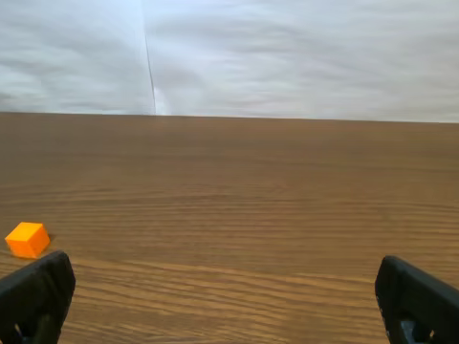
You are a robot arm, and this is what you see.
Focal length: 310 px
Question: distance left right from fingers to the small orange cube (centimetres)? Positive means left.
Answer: 20.5

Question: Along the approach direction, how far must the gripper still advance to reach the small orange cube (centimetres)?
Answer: 17.4

